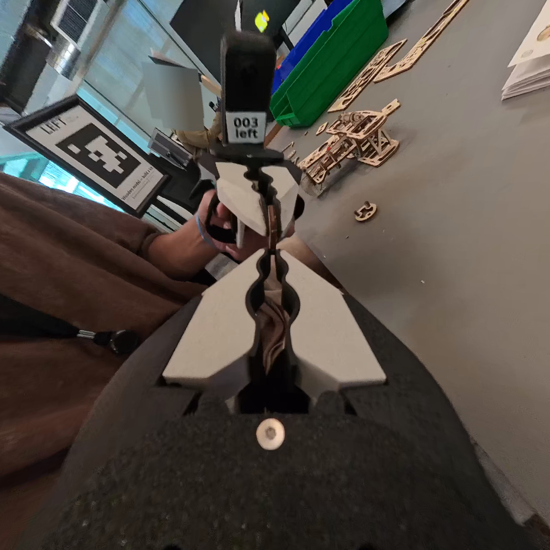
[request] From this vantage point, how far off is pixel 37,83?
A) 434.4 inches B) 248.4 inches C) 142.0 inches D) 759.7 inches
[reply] C) 142.0 inches
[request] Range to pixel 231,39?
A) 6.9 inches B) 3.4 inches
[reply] A) 6.9 inches
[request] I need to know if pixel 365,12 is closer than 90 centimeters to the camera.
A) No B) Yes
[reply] B) Yes
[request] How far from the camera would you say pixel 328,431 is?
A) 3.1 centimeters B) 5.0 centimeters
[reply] B) 5.0 centimeters
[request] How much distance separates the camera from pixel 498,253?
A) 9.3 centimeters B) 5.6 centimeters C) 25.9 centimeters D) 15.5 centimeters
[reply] D) 15.5 centimeters
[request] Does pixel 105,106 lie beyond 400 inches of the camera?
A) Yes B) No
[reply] B) No
